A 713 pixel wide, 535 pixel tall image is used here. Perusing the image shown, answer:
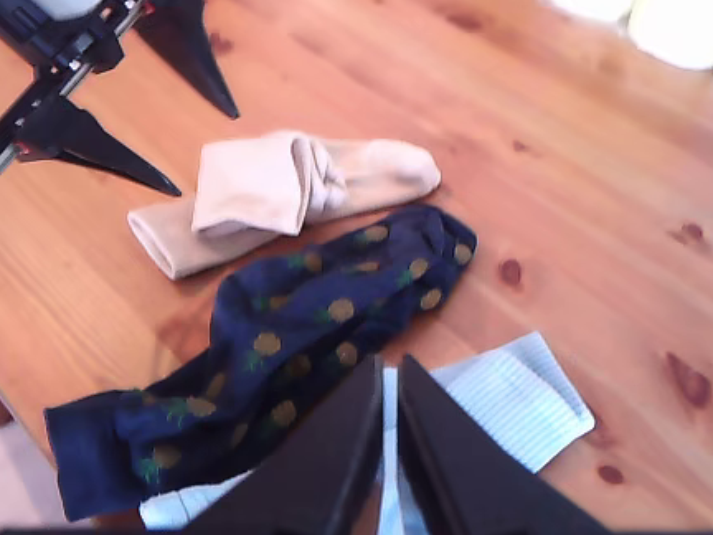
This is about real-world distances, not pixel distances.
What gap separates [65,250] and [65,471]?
188 mm

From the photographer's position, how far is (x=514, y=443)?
16.36 inches

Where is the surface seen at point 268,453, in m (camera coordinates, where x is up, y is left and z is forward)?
(-0.100, 0.047, 0.411)

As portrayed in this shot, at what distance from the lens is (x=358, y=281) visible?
0.453 meters

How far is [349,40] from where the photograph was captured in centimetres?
69.4

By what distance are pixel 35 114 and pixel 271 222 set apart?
0.165m

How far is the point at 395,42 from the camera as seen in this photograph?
2.280ft

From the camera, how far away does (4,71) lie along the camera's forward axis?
638 millimetres

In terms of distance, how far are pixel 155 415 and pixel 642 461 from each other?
0.268 meters

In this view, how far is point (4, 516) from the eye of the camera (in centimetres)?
113.6

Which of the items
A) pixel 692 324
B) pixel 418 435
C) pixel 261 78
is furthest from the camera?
pixel 261 78

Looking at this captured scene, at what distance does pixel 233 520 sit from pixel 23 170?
1.785 ft

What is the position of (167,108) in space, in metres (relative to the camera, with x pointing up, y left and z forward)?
(0.132, 0.156, 0.617)

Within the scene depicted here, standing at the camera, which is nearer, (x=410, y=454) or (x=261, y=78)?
(x=410, y=454)

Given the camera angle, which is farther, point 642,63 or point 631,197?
point 642,63

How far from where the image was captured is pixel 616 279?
514mm

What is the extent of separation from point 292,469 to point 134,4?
358 mm

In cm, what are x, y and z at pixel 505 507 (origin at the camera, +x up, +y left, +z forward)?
(-2.6, -1.6, 8.3)

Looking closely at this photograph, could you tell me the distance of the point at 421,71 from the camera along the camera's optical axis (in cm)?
66.6

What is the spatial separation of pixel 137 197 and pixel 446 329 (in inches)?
9.64

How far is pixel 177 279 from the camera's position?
501 millimetres

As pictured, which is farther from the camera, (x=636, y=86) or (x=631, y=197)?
(x=636, y=86)

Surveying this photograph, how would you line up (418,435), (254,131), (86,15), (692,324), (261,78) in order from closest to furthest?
(418,435) < (86,15) < (692,324) < (254,131) < (261,78)
